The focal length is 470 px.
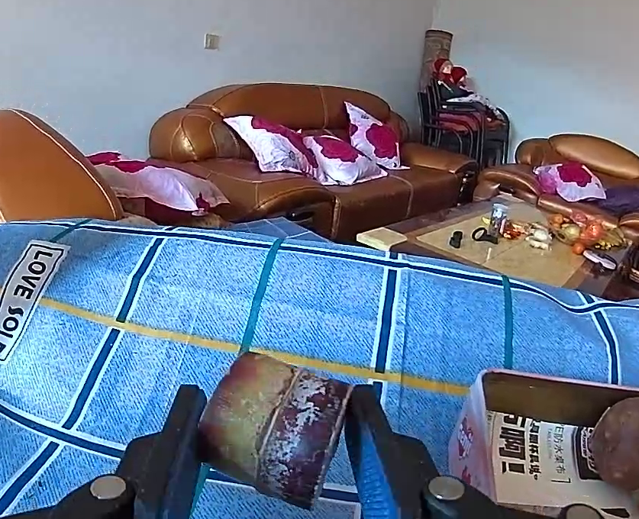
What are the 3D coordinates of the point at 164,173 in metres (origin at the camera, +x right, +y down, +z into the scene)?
(-0.460, -0.261, 1.338)

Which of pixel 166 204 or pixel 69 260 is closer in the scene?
pixel 69 260

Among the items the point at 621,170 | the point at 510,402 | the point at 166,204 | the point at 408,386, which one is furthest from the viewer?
the point at 621,170

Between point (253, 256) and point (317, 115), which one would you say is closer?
point (253, 256)

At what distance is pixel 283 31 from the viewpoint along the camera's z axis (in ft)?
9.252

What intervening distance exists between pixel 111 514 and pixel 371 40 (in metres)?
3.909

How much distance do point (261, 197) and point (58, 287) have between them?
1624mm

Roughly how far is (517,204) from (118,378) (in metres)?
2.330

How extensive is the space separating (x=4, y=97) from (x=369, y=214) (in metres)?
1.854

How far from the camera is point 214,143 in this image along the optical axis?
2229mm

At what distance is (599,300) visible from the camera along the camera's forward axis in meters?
0.304

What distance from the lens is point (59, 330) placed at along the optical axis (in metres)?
0.252

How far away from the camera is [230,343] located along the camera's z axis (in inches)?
10.47

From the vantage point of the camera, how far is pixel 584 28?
3265mm

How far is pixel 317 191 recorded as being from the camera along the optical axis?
207.4 cm

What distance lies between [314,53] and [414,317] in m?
3.164

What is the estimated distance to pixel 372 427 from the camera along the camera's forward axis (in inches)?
3.60

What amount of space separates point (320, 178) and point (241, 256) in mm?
2058

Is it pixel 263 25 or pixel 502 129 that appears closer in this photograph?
pixel 263 25

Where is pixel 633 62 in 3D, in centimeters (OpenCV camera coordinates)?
(271.4, -167.8, 308.3)

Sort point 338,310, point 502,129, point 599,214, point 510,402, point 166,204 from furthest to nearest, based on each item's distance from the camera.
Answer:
point 502,129 > point 599,214 > point 166,204 > point 338,310 > point 510,402

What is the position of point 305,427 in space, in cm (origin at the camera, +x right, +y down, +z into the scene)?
(-0.2, 3.5, 9.3)

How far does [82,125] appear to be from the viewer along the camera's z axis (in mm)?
2041
